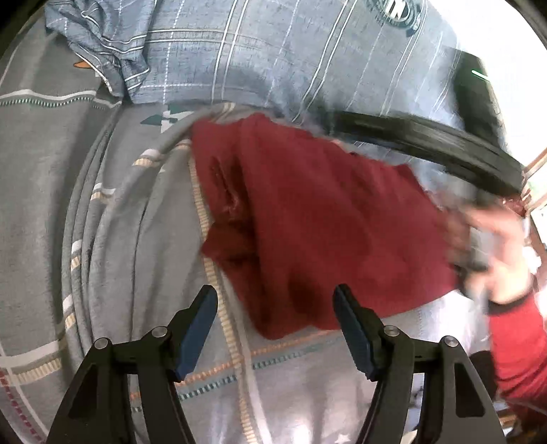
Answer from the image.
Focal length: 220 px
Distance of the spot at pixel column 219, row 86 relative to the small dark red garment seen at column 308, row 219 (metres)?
0.240 m
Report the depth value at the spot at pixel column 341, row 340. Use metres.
0.160 m
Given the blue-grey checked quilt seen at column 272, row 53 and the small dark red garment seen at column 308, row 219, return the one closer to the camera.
The small dark red garment
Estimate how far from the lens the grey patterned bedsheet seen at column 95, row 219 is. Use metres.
0.123 m
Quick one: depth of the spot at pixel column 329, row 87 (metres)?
0.298 m
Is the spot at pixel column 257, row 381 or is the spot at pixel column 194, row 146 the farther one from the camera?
The spot at pixel column 194, row 146
